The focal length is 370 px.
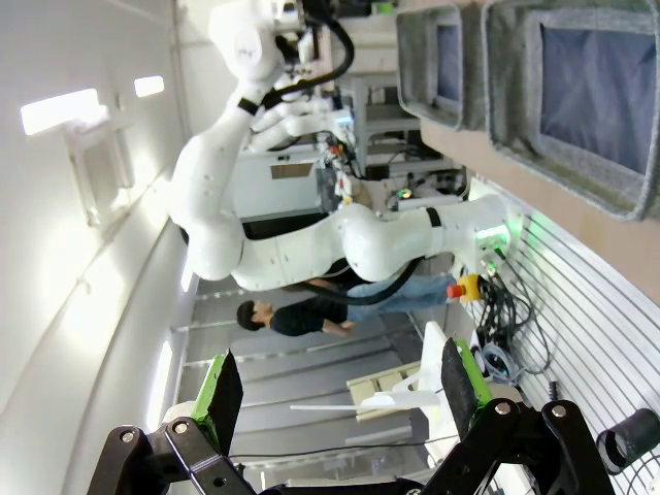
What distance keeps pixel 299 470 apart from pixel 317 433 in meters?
0.47

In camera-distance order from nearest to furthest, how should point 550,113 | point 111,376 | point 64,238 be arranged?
point 550,113, point 64,238, point 111,376

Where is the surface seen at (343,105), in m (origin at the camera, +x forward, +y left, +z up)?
(2.191, -0.105, 0.926)

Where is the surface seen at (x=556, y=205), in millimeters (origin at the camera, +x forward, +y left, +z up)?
(471, -330, 74)

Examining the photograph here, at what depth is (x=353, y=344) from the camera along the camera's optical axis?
3.94m

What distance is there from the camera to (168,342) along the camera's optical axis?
3188mm

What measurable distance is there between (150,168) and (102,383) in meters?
2.25

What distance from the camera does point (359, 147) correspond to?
209.0 centimetres

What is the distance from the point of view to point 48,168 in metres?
1.74

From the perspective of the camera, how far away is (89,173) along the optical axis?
7.283ft

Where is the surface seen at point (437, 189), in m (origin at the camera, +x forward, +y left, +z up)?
(2.720, -0.830, 0.507)

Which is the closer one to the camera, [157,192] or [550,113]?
[550,113]

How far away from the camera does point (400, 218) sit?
2.700ft

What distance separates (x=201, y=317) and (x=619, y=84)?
4274 millimetres

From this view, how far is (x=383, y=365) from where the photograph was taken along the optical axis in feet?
12.15

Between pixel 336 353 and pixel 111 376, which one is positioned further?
pixel 336 353

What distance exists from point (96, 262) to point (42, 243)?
582mm

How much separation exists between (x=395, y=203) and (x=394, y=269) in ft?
6.54

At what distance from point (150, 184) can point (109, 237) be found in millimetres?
1103

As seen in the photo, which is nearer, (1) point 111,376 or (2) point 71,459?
(2) point 71,459

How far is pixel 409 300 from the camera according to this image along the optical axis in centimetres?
287.6

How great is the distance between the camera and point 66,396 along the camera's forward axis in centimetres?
160.2

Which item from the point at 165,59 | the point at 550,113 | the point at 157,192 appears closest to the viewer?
the point at 550,113
